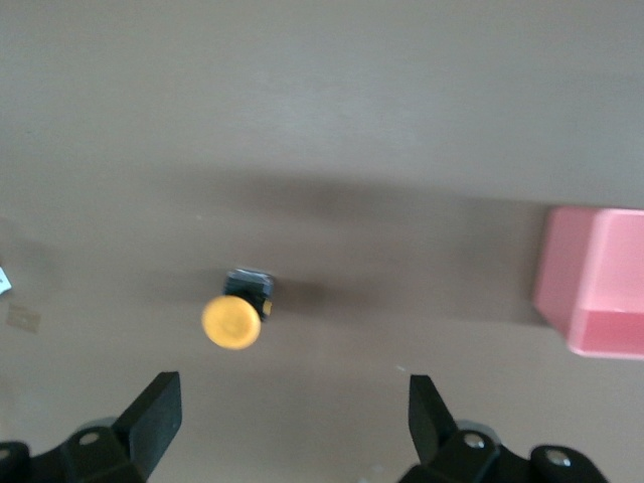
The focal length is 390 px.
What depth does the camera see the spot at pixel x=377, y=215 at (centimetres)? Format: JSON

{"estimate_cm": 33.6}

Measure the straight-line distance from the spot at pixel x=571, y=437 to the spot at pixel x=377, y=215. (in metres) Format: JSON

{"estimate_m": 0.300}

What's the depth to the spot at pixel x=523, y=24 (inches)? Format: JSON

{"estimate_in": 11.8}

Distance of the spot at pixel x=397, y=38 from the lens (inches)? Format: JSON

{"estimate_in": 11.9}

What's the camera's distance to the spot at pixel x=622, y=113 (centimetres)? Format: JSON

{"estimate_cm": 31.6}

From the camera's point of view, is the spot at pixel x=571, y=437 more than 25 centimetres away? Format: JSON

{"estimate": true}

